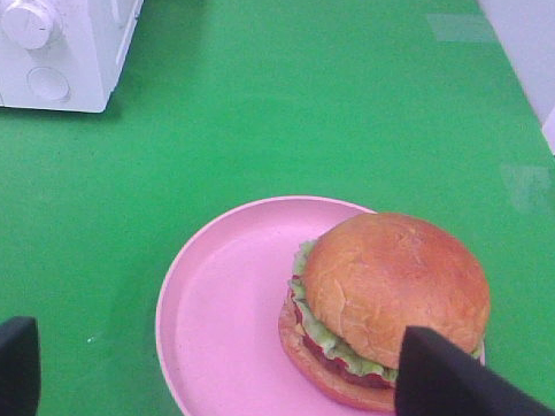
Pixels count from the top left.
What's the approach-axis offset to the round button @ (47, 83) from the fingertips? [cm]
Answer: 40.3cm
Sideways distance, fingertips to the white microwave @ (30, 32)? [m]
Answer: left 0.141m
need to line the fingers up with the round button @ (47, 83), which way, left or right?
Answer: left
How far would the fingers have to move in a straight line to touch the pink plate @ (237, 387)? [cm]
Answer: 26.3cm
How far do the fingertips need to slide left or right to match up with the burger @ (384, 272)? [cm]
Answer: right 9.2cm
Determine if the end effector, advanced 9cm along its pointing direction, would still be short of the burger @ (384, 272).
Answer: yes
